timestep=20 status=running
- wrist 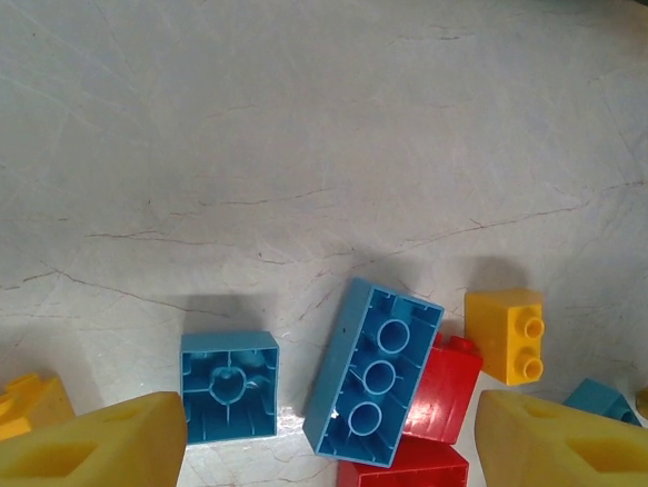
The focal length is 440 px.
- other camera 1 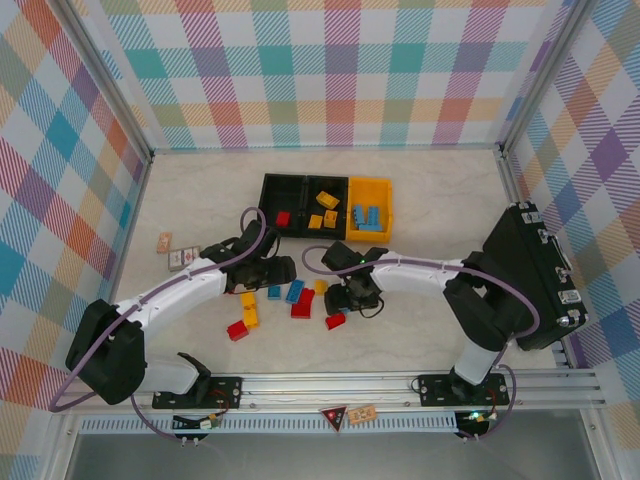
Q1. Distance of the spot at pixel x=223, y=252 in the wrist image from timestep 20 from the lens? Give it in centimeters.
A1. Estimated at 16.1 centimeters.

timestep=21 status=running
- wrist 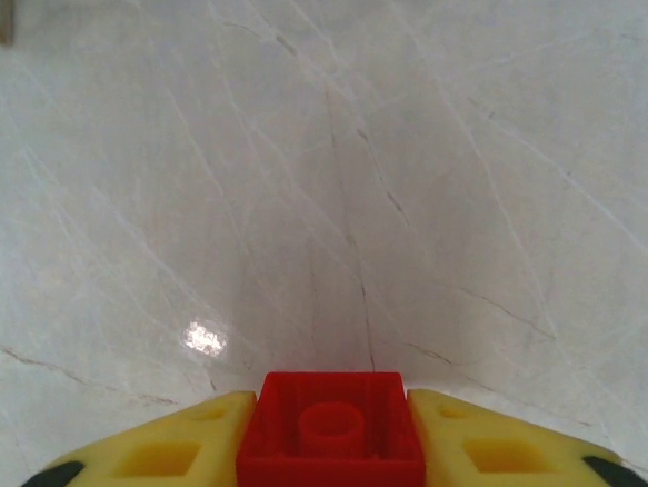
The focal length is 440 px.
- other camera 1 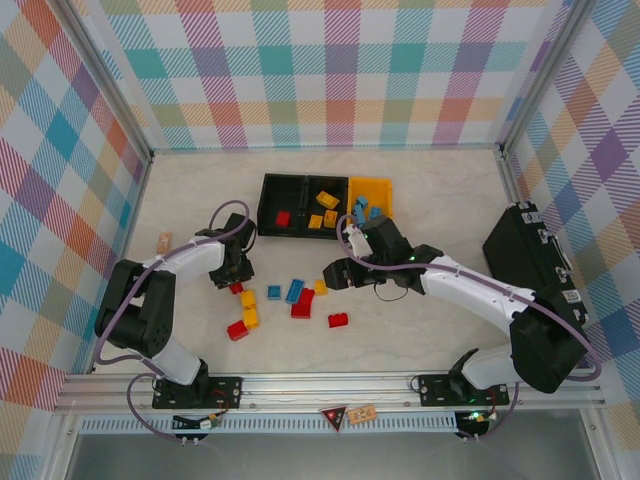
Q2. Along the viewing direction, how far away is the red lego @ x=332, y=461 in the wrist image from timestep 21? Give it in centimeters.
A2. About 6.9 centimeters.

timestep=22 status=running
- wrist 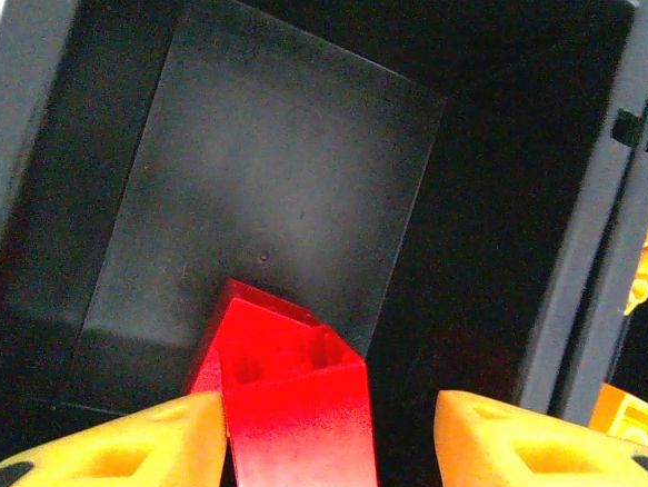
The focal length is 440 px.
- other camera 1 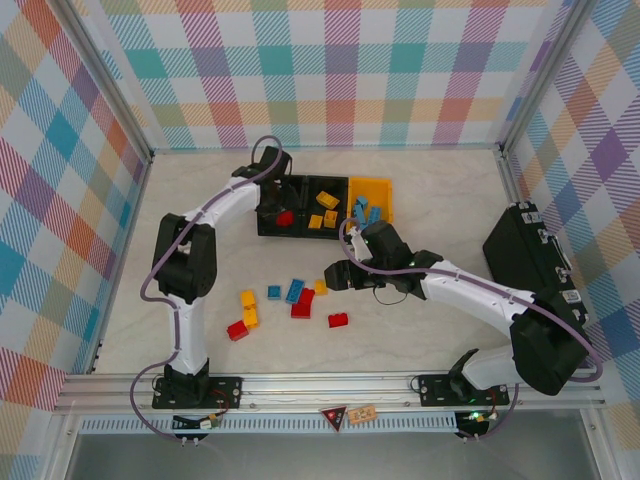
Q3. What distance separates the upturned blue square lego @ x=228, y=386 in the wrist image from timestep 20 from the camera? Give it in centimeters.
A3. That's 15.5 centimeters.

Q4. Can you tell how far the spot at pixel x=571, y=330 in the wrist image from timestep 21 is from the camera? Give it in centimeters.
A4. It's roughly 9.6 centimeters from the lens.

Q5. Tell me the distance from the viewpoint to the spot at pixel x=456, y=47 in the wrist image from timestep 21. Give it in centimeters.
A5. The depth is 8.7 centimeters.

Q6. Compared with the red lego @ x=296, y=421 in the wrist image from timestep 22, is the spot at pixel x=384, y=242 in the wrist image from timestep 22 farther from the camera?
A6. Yes

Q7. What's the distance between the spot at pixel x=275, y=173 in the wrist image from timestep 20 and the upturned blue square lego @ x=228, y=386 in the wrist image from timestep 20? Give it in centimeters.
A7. roughly 7.9 centimeters

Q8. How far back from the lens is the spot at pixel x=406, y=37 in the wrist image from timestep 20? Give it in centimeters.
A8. About 17.4 centimeters from the camera.

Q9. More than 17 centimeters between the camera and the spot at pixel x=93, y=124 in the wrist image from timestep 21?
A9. No

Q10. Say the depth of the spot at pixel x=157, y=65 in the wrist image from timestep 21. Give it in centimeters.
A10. It's roughly 9.2 centimeters from the lens.

